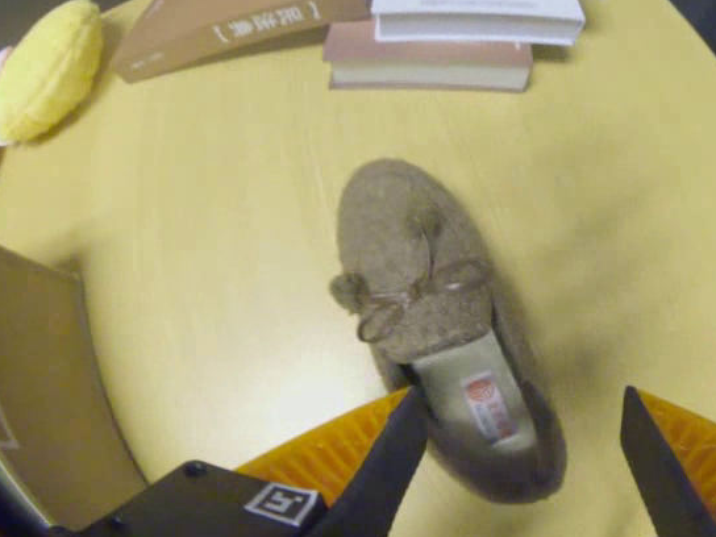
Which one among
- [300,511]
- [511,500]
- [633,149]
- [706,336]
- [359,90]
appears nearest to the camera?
[300,511]

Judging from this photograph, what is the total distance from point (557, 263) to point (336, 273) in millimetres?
156

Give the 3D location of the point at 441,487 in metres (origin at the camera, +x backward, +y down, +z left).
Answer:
(-0.254, 0.168, -0.039)

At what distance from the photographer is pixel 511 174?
0.302 m

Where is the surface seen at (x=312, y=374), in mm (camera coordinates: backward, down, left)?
(-288, 81, 35)

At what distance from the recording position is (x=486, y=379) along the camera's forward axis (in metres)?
0.209

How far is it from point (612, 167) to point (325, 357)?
0.896ft

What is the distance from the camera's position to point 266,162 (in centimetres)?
33.3

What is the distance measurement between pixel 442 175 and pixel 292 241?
0.124m

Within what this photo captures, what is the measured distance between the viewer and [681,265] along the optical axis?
0.839 ft

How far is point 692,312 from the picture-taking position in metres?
0.245

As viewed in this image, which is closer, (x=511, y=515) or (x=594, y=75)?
(x=511, y=515)

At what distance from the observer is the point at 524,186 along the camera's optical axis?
29.8 cm

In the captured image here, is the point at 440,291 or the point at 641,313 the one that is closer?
the point at 440,291

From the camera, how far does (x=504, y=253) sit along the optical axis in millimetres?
287

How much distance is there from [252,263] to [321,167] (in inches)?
3.80

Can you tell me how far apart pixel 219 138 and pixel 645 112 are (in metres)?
0.378

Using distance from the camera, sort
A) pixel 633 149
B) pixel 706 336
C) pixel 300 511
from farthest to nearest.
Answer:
pixel 633 149 > pixel 706 336 > pixel 300 511

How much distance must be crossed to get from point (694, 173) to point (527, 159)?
0.151 metres

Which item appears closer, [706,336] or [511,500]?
[511,500]

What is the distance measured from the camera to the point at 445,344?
199 millimetres

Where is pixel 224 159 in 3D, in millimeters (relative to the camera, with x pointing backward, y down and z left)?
(-339, -95, 118)

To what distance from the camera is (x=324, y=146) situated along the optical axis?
0.330 m
